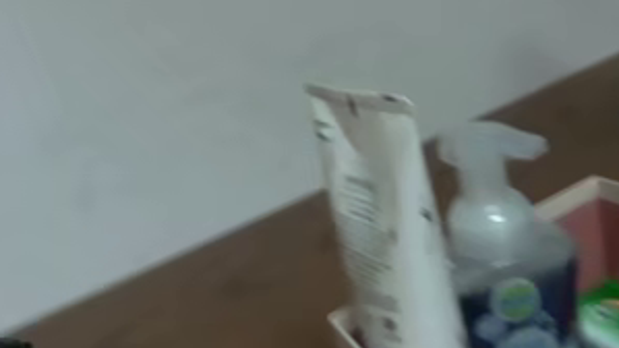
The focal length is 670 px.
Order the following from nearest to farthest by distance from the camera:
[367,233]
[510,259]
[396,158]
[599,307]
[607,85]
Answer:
1. [396,158]
2. [367,233]
3. [510,259]
4. [599,307]
5. [607,85]

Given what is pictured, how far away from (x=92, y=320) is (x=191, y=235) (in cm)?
12.4

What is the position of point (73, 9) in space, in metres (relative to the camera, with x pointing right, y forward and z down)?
(-0.201, 0.574, -0.141)

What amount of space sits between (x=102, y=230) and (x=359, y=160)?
0.410m

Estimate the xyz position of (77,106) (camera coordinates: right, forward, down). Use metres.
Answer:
(-0.203, 0.597, -0.060)

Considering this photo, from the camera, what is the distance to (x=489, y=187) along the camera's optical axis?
325 millimetres

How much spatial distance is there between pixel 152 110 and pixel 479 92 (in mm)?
381

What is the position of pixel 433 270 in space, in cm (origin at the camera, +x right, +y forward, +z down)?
(5.3, 28.5, 4.0)

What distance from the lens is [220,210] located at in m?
0.681

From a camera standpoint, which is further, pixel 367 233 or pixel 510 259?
pixel 510 259

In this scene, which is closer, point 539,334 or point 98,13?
point 539,334

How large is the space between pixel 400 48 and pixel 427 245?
475mm

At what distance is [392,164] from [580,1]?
658 mm

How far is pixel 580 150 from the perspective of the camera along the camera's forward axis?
64.9 centimetres

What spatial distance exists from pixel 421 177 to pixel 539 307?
0.387 ft

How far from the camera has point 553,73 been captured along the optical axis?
0.824 m

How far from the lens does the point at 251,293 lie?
1.881 ft

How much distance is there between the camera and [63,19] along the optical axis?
57.3 cm

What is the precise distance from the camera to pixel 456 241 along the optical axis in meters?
0.333

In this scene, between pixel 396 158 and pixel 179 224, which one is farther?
pixel 179 224

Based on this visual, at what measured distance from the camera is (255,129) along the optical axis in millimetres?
674

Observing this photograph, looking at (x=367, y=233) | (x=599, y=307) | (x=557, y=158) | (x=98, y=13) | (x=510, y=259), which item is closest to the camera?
(x=367, y=233)

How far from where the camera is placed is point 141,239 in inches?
25.74
